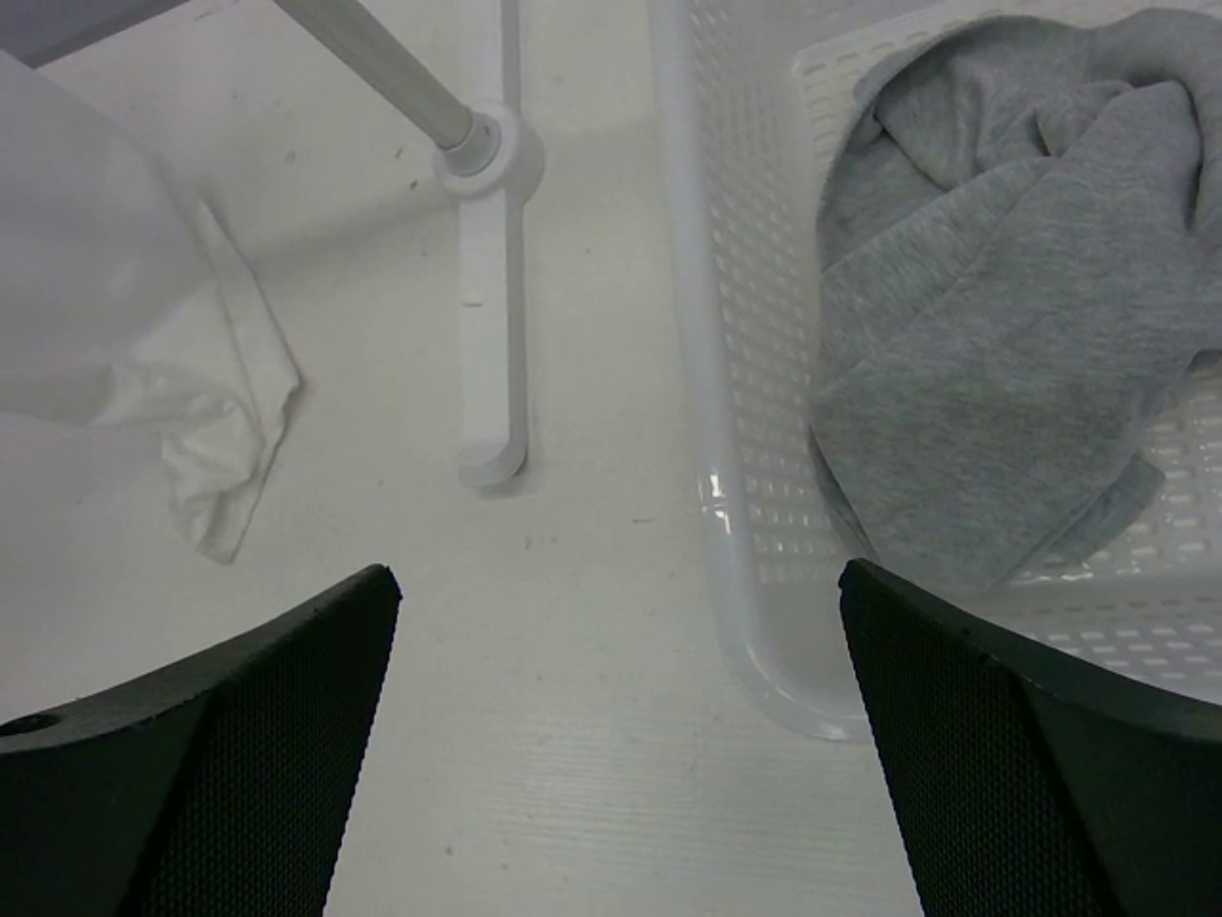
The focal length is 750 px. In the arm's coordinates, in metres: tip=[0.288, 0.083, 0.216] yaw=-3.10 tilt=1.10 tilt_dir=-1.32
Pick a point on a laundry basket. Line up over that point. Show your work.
Laundry basket: at (695, 383)
Where the gripper would land: (741, 579)
Error right in the image ≈ -0.013 m
Error up in the image ≈ 0.066 m
Image right, in the arm's axes = (cos(yaw), sin(yaw)) = (cos(-3.10), sin(-3.10)) = (-0.999, -0.042)
Image up, in the arm's axes = (-sin(yaw), cos(yaw)) = (0.042, -0.999)
Move = error right * image right + error up * image up = -0.013 * (-0.999, -0.042) + 0.066 * (0.042, -0.999) = (0.016, -0.065) m
Target = tip + move = (0.288, 0.083) + (0.016, -0.065) = (0.304, 0.018) m
Distance to move = sqrt(0.016^2 + (-0.065)^2) = 0.067 m
Already lined up (within 0.02 m)? 0.067 >= 0.02, so no
